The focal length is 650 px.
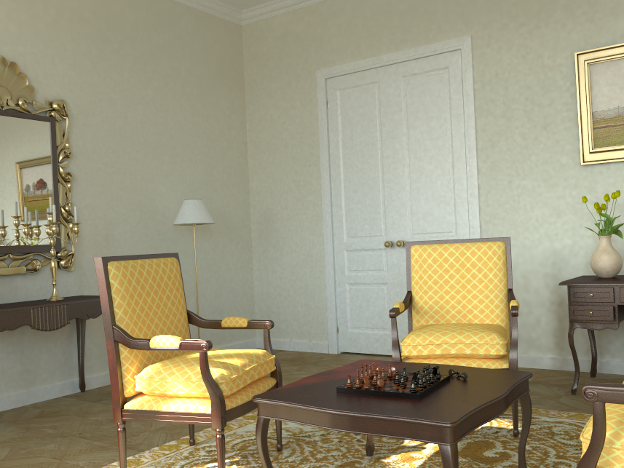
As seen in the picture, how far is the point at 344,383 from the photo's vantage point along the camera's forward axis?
2.68m

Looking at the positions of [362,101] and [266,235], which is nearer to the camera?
[362,101]

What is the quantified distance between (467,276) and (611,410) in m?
2.16

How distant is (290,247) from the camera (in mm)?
6690

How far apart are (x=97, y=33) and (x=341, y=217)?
273cm

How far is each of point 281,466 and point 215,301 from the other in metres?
3.44

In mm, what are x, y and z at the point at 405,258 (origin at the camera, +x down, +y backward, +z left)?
(222, -5926, -859)

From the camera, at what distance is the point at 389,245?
591 cm

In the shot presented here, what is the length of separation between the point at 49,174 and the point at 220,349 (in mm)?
2564

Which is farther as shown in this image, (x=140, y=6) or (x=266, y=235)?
(x=266, y=235)

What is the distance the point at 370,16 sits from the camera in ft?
20.0

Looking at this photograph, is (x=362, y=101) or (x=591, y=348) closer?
(x=591, y=348)

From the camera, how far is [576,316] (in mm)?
4255

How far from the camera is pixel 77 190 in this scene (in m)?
5.29

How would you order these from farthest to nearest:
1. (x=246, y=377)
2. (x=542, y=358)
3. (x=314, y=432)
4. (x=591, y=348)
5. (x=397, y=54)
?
(x=397, y=54)
(x=542, y=358)
(x=591, y=348)
(x=314, y=432)
(x=246, y=377)

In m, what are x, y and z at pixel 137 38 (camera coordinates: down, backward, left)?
(-1.76, -5.86, 1.57)

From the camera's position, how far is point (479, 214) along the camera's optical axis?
548 centimetres

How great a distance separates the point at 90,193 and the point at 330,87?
2508 millimetres

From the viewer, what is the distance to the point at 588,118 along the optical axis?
4926 mm

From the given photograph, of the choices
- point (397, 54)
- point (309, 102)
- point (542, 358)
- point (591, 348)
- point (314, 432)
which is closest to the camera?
point (314, 432)

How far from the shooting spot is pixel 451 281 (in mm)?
4062

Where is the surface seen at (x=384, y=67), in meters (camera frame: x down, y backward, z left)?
(-1.55, -6.02, -0.68)

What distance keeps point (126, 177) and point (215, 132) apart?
4.13 ft
